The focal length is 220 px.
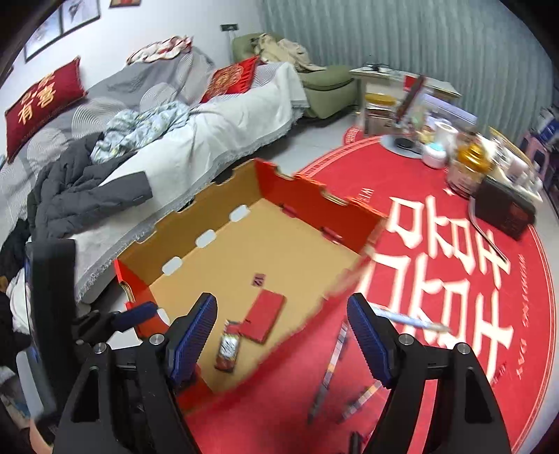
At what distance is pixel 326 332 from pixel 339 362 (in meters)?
0.041

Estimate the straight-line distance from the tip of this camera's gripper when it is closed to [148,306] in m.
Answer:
0.152

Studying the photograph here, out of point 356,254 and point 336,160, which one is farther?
point 336,160

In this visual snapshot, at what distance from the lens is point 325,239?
0.328 m

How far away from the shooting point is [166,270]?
0.326m

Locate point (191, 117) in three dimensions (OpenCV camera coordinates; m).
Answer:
(-0.444, -0.597, 0.873)

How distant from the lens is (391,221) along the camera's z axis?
13.22 inches

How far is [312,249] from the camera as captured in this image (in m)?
0.319

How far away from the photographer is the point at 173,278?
32.2 cm

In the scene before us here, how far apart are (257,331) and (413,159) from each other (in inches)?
21.15

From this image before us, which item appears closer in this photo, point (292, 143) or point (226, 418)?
point (226, 418)

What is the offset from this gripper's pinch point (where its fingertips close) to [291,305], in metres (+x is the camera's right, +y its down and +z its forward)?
(0.012, 0.049, 0.138)

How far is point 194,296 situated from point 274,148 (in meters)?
1.385

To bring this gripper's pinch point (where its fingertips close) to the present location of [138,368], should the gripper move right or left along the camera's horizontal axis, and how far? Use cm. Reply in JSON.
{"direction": "left", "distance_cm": 5.4}

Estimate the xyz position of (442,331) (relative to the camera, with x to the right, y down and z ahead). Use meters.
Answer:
(0.211, 0.122, 0.203)

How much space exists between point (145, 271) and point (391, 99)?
80.3 cm

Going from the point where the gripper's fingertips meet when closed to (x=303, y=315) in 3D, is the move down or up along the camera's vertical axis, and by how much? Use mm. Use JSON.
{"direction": "down", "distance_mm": 60}

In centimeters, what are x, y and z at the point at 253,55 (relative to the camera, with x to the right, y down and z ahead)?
(-25.9, -168.6, 143.0)

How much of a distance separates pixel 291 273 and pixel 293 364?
126 mm

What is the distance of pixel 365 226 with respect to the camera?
0.841 ft

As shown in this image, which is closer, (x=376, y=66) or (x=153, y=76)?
(x=153, y=76)

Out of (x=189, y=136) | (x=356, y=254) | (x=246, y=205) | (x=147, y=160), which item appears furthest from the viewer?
(x=189, y=136)

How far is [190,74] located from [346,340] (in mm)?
1750

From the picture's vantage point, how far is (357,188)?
0.403 metres

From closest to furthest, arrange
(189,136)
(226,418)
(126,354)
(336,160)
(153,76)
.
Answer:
1. (126,354)
2. (226,418)
3. (336,160)
4. (189,136)
5. (153,76)

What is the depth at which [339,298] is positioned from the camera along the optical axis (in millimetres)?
230

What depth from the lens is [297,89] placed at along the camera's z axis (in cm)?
120.3
